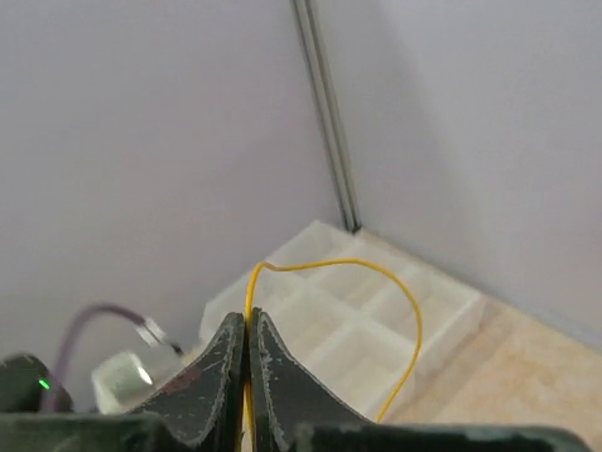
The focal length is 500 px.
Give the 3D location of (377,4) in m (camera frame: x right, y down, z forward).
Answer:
(0.109, -0.319, 0.740)

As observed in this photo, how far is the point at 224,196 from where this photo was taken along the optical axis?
88.9 centimetres

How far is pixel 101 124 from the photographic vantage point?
0.711 m

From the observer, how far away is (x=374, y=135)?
90.4 centimetres

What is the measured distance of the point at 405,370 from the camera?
0.681 meters

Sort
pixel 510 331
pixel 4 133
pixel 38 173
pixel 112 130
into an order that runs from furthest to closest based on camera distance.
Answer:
1. pixel 510 331
2. pixel 112 130
3. pixel 38 173
4. pixel 4 133

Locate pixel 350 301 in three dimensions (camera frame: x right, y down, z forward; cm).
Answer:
(8.9, 13.8, 91.2)

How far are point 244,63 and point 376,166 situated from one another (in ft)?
1.004

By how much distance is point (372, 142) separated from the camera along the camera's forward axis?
91.8cm

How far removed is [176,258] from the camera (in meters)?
0.871

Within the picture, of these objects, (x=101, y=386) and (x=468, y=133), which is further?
(x=468, y=133)

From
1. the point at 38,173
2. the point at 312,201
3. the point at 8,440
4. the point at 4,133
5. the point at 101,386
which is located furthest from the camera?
the point at 312,201

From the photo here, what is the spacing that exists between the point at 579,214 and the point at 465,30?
27.5 centimetres

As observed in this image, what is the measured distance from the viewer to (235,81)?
2.698 ft

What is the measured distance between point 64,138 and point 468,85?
56.3 centimetres

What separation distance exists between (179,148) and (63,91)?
198 millimetres

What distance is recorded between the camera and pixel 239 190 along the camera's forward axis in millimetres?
904

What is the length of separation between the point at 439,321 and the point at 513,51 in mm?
423

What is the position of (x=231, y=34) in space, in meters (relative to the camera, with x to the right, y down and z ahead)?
(-0.111, -0.301, 0.789)

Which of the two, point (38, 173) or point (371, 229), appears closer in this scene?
point (38, 173)

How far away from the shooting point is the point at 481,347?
2.541 feet

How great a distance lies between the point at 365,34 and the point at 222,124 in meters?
0.266

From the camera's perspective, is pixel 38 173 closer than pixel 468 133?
Yes
